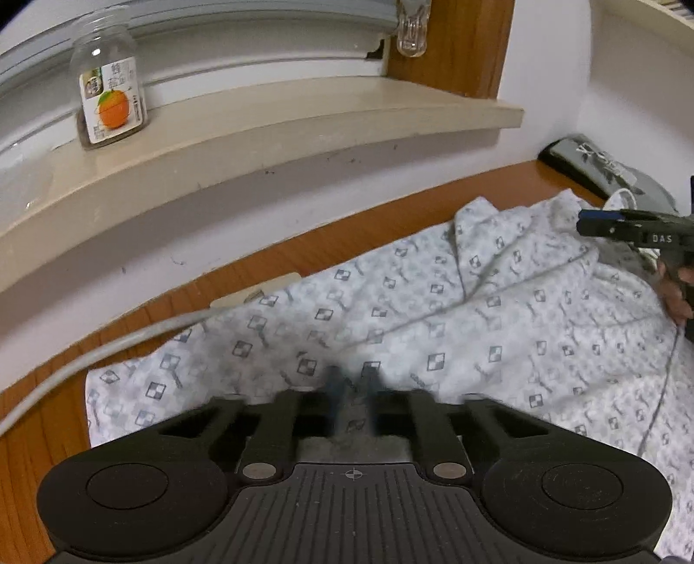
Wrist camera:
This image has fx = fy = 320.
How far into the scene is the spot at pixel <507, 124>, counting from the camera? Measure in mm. 309
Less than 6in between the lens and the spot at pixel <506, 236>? No
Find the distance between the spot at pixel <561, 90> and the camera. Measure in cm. 44.3
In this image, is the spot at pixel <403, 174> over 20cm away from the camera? Yes
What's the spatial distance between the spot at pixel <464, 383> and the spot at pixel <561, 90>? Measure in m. 0.636
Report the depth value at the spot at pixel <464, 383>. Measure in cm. 16.6
